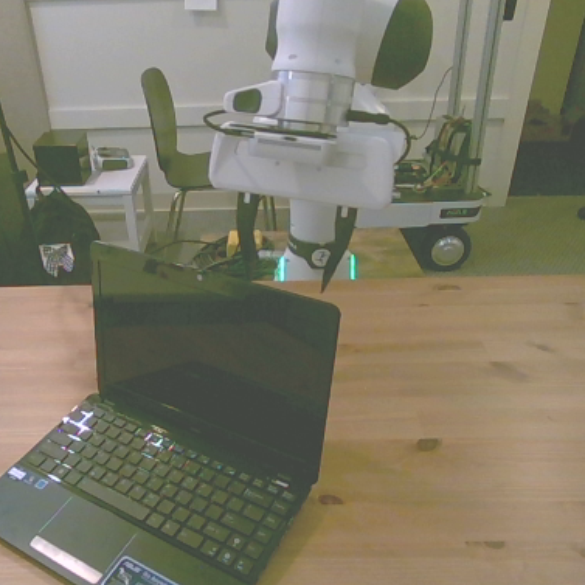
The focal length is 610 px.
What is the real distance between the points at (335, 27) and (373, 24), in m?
0.09
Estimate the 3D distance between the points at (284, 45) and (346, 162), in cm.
12.7
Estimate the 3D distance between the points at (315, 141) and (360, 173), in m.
0.06
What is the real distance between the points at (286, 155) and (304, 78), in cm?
8.1
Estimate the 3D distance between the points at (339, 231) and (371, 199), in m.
0.05
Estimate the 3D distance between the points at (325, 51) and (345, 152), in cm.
9.7
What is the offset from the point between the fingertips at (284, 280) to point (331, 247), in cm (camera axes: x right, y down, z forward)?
4.6, -3.2, -3.9
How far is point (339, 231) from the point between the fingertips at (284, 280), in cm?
8.5
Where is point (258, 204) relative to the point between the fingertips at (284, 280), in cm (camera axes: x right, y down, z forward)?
-3.1, -8.2, -2.2
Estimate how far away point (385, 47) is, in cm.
64.3
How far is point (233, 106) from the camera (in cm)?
62.3
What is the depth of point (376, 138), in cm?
59.9
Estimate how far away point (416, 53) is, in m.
0.65
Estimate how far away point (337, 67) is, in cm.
58.0
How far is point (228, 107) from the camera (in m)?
0.62
